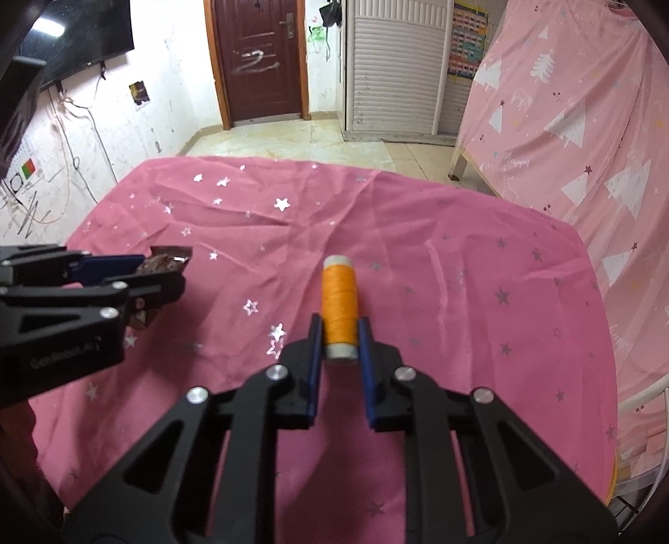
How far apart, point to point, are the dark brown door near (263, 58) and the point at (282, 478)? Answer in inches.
106.2
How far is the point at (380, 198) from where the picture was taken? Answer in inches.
8.1
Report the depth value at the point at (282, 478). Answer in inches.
3.3
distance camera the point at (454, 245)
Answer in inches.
6.8
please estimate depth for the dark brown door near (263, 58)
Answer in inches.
68.9
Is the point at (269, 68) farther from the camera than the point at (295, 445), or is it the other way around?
point at (269, 68)
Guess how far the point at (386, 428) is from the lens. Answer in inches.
2.6
